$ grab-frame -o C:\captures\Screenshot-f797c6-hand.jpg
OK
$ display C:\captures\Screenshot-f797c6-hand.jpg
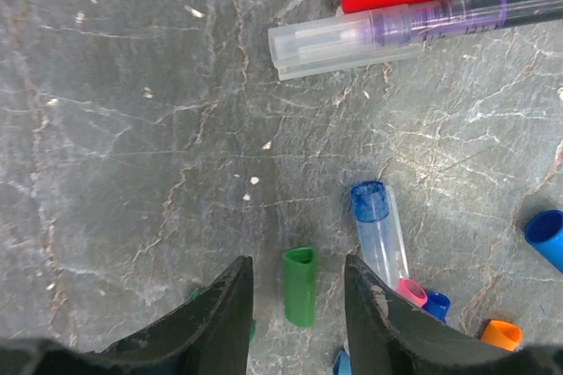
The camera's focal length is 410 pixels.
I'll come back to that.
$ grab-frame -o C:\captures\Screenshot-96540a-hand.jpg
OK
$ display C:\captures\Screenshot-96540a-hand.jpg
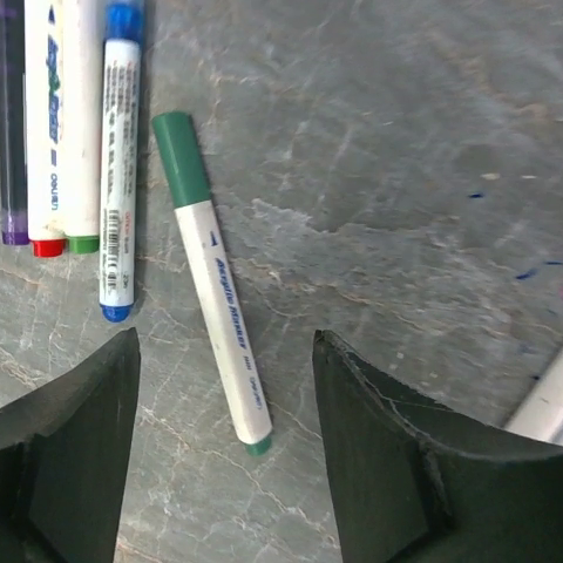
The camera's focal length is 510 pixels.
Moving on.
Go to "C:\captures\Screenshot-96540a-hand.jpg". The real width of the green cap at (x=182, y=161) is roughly 1.3 centimetres.
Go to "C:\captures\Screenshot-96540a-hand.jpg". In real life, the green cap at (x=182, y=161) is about 3.1 centimetres long.
